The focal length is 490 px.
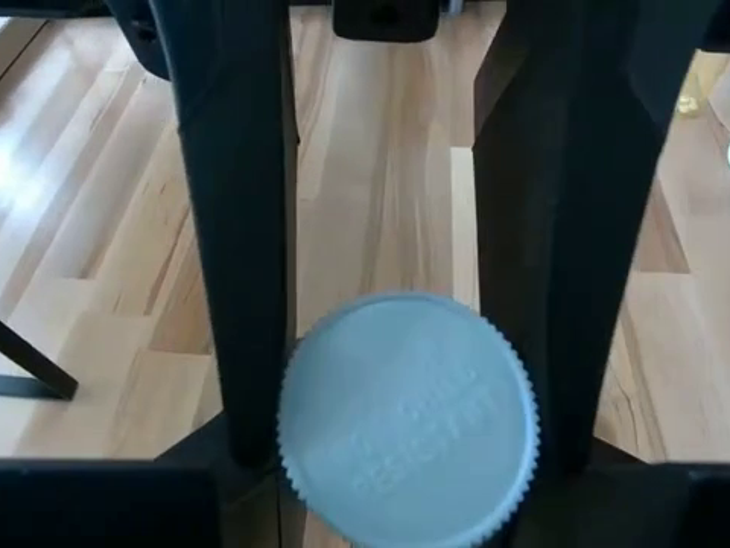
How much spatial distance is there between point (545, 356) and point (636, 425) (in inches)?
8.53

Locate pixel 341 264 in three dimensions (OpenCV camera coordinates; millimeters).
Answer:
(-15, -6, 300)

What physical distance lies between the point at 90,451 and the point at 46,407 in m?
0.040

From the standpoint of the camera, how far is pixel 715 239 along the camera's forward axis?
11.90 inches

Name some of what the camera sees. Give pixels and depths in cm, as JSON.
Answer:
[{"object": "white-capped bottle", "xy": [408, 419], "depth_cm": 6.1}]

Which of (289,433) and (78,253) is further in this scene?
(78,253)

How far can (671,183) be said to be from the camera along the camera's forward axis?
329 mm

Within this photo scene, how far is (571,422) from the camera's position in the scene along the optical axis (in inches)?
2.46

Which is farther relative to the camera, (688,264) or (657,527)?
(688,264)

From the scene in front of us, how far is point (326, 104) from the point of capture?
0.389 m

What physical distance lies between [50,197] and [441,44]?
0.338 meters

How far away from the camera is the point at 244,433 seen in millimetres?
61

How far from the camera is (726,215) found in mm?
312

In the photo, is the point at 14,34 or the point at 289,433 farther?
the point at 14,34

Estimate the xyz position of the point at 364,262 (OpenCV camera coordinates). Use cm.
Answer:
(-0.1, -0.7, 29.9)

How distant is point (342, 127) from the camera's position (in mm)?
372

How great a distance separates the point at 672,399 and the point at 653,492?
24.4 cm

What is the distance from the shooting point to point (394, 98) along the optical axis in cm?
39.0
